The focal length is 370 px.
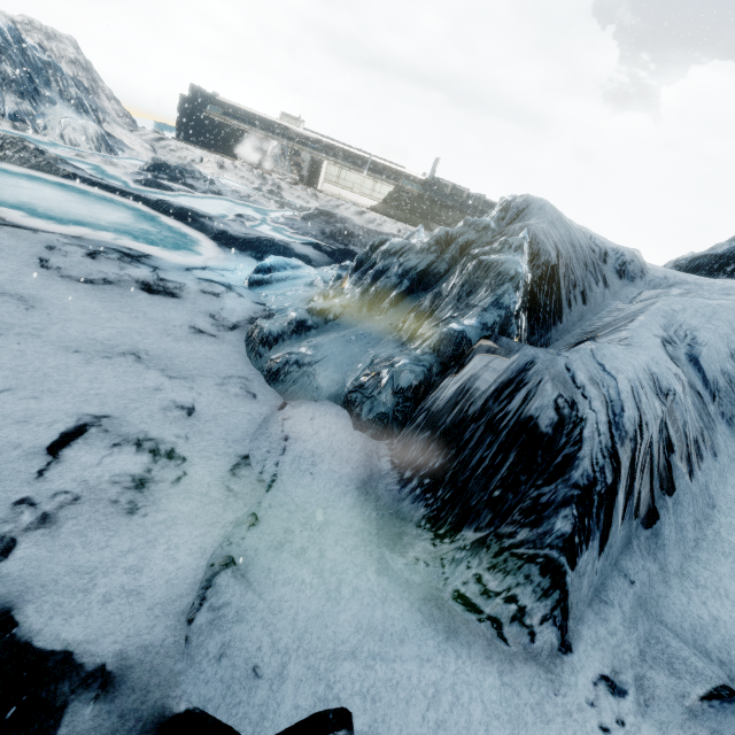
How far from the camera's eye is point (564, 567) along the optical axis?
11.0 ft

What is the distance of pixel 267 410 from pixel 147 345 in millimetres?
2950

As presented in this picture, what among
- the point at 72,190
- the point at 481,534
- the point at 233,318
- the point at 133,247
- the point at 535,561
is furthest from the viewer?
the point at 72,190

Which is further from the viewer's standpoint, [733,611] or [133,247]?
[133,247]

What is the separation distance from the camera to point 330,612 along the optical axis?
12.2 ft

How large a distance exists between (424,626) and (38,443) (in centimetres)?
515

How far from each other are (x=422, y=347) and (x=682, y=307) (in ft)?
16.6

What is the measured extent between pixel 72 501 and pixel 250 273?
387 inches

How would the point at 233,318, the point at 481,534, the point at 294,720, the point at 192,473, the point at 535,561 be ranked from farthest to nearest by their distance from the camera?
1. the point at 233,318
2. the point at 192,473
3. the point at 481,534
4. the point at 535,561
5. the point at 294,720

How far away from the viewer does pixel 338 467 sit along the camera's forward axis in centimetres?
564

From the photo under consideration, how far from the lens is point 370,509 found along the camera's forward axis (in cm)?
510

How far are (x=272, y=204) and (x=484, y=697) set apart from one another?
93.6ft

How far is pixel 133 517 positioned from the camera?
4305mm

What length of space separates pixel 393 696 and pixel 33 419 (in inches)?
219

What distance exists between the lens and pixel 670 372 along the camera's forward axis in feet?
15.4

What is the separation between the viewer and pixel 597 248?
31.6 ft

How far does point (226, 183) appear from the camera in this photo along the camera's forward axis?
28.8 m

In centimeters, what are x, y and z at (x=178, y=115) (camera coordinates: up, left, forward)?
(2341, 1754, 3412)

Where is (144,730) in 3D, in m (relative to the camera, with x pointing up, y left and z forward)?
(-2.79, 1.72, 2.82)

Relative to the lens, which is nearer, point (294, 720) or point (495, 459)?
point (294, 720)

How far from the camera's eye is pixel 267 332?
809 centimetres

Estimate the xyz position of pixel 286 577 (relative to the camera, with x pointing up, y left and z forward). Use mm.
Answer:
(-2319, 896, 4066)
